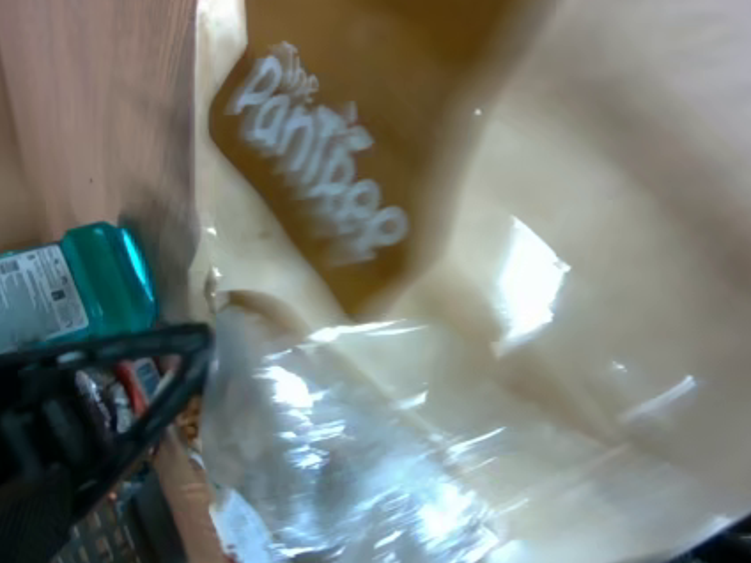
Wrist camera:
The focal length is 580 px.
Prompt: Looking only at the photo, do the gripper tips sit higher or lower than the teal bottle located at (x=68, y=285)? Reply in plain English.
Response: The gripper tips are lower in the photo.

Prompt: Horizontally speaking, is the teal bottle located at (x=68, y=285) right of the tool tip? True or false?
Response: False.

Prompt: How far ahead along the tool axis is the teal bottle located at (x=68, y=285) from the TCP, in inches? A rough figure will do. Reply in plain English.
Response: For the fingertips to be even with the teal bottle located at (x=68, y=285), the arm must advance 9 inches.

